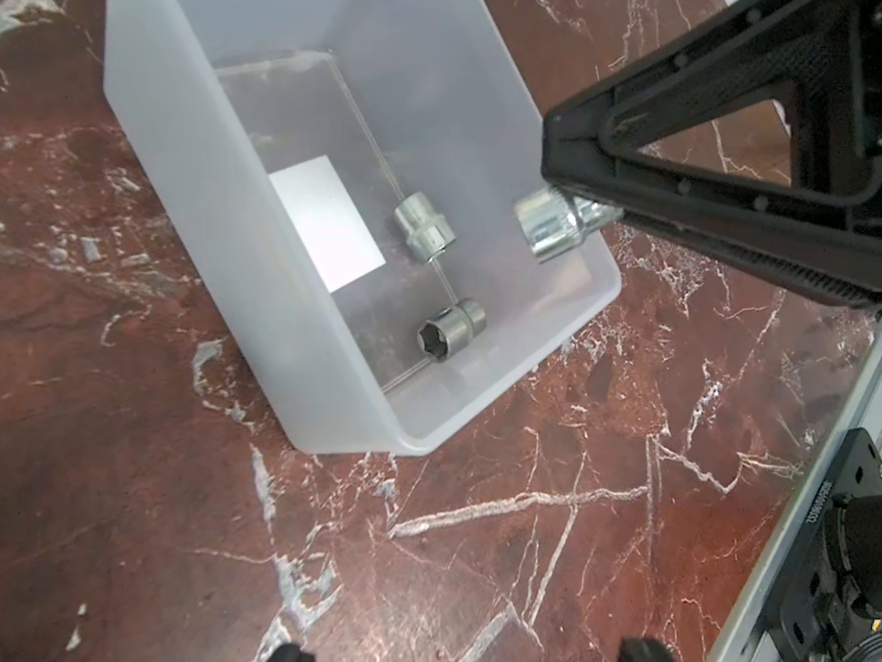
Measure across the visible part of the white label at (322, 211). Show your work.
Real size ≈ 4.6 cm
Edges: (297, 164), (358, 278)
Size in the image = √((358 - 297)² + (278 - 164)²) = 129 px
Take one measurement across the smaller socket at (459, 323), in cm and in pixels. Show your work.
Real size ≈ 2.8 cm
Edges: (422, 349), (483, 308)
Size in the image = √((483 - 422)² + (349 - 308)²) = 73 px
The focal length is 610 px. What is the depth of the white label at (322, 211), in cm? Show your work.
Depth = focal length × real size / size in the image = 610 × 4.6 / 129 = 21.8 cm
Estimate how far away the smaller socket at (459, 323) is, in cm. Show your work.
Depth = focal length × real size / size in the image = 610 × 2.8 / 73 = 23.4 cm
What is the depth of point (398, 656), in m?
0.203
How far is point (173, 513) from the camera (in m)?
0.174
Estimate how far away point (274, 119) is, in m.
0.230
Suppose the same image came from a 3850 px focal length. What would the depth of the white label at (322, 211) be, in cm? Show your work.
Depth = focal length × real size / size in the image = 3850 × 4.6 / 129 = 137.3 cm
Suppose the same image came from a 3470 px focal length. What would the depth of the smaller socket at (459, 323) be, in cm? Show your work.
Depth = focal length × real size / size in the image = 3470 × 2.8 / 73 = 133.1 cm
